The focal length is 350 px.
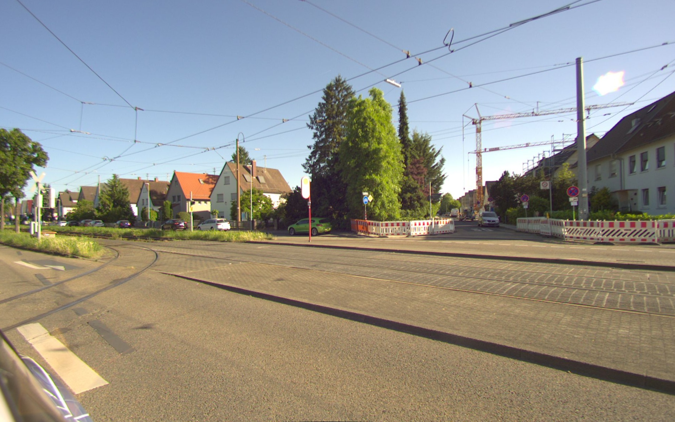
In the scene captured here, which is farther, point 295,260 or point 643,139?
point 643,139

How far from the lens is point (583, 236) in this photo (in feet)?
57.3

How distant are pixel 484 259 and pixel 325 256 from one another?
5280 millimetres

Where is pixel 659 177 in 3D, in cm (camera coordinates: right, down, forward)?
(2334, -225, 2504)

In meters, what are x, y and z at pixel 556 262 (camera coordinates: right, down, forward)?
(6.44, 1.48, 10.09)

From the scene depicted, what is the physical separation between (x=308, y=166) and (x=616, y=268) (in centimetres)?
6482

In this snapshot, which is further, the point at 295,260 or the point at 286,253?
the point at 286,253

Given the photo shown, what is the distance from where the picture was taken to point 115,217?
72.4m

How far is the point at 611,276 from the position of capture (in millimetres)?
7871

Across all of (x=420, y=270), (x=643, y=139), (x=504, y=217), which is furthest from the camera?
(x=504, y=217)

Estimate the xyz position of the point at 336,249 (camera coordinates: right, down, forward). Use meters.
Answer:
(0.17, 1.68, 15.29)

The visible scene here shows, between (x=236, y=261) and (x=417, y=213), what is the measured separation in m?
21.8

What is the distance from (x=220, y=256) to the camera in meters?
13.7

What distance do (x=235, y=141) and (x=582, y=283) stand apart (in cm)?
3937

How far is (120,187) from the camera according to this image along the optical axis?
7611cm

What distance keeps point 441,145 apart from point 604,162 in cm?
1883

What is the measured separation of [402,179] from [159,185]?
6178 cm

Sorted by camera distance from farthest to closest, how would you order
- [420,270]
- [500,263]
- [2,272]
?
[2,272]
[500,263]
[420,270]

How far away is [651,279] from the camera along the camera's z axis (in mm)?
7523

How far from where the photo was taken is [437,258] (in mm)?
11605

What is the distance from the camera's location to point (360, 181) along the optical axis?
28.1 m

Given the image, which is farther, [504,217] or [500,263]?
[504,217]

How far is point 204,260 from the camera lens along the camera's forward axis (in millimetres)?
12202
